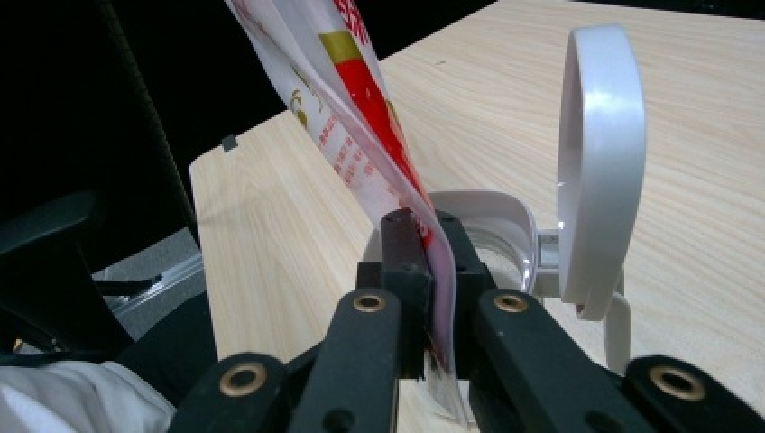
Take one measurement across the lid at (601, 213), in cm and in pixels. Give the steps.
True size ≈ 7.9 cm
Endpoints: (601, 26), (601, 318)
Size in the image = 318 - 26 = 292 px
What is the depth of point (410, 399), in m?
0.229
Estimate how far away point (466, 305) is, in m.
0.080
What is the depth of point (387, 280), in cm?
7.9
